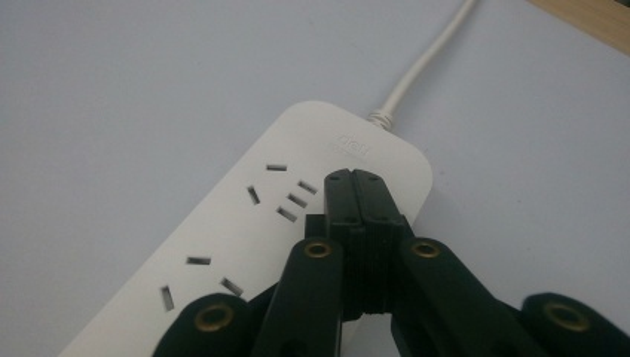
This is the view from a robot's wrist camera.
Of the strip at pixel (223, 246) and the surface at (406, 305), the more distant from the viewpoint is the strip at pixel (223, 246).
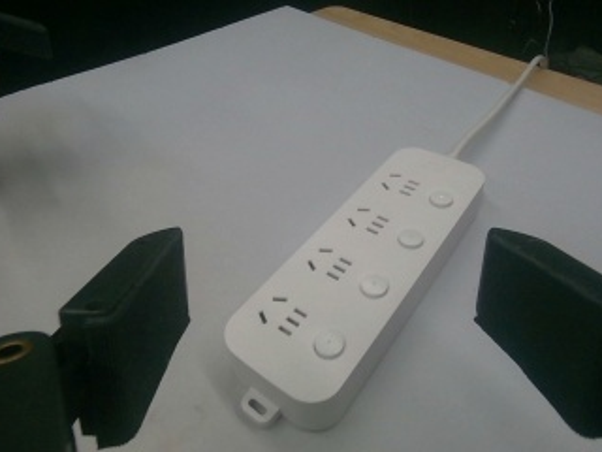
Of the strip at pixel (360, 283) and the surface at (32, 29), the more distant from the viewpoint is the surface at (32, 29).
